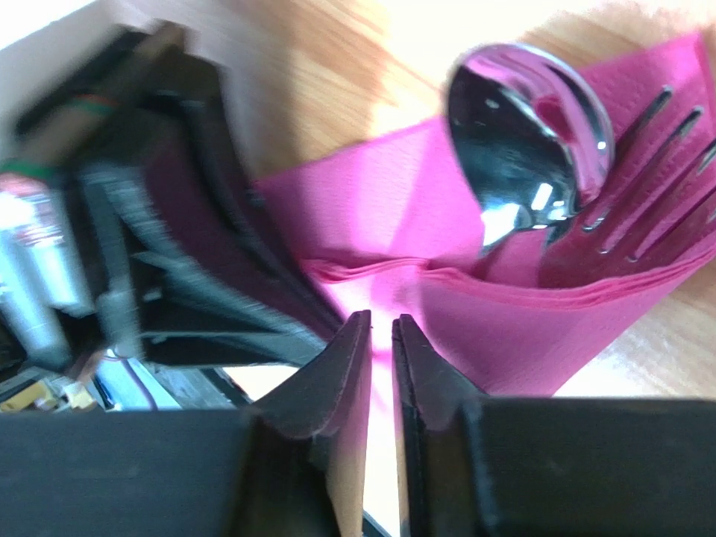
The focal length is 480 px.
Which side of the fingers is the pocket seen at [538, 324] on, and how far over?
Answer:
I'd say 3.7cm to the right.
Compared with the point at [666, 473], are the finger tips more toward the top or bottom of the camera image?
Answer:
The finger tips are nearer the top of the camera image than the point at [666, 473].
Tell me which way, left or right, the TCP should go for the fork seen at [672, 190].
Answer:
Going by the photo, right.
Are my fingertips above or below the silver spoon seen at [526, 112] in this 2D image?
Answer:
In the 2D image, the fingertips are below the silver spoon seen at [526, 112].
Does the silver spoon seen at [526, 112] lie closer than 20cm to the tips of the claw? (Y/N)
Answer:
Y
